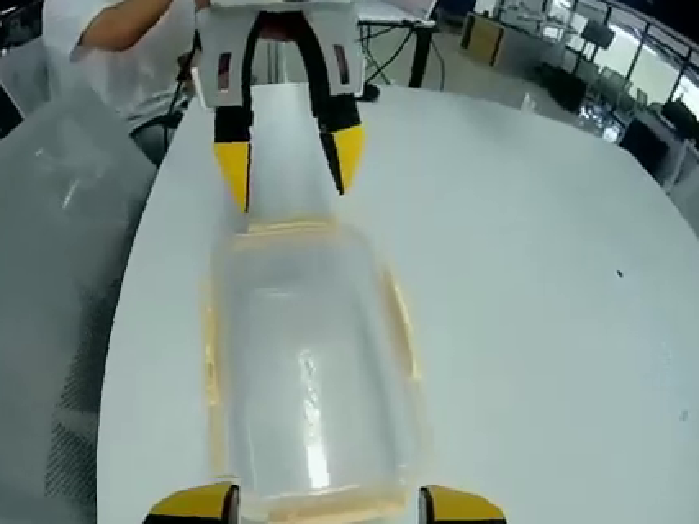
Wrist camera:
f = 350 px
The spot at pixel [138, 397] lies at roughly 207 mm from the camera.
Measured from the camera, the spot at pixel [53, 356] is 191 mm away.
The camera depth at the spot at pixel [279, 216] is 344 mm.
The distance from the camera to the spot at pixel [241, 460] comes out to 191 mm.
